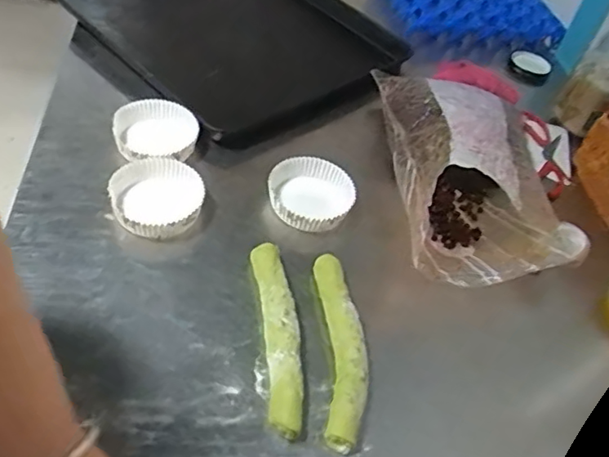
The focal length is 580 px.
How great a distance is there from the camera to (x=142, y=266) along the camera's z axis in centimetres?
58.7

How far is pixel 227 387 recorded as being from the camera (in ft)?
1.669

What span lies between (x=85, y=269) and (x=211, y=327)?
14.1 centimetres

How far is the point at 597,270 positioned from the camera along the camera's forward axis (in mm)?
668

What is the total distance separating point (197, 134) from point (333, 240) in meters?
0.219

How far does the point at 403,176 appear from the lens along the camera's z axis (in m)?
0.711

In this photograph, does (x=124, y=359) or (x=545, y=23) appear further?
(x=545, y=23)

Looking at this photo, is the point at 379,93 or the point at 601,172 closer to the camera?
the point at 601,172

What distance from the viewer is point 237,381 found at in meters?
0.515

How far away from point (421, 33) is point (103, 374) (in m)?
0.849

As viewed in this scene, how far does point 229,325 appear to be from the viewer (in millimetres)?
555

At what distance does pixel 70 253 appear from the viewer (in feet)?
1.915

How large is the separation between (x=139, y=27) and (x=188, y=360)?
0.572 metres

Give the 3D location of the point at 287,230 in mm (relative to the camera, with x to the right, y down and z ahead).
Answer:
(-19, 3, 661)

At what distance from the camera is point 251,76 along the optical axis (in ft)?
3.172

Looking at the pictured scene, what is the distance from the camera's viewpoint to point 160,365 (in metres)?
0.515

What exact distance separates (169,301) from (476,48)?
77.1 centimetres

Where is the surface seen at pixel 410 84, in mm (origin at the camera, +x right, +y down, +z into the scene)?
(139, -189, 761)

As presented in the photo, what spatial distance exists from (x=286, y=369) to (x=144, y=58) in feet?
1.724

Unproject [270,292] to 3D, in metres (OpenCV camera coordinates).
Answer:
(-0.033, 0.062, 0.560)

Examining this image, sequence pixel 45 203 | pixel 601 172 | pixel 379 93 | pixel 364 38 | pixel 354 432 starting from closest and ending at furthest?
1. pixel 354 432
2. pixel 45 203
3. pixel 601 172
4. pixel 379 93
5. pixel 364 38

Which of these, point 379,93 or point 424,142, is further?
point 379,93

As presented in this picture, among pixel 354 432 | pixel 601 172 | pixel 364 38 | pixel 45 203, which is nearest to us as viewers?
pixel 354 432
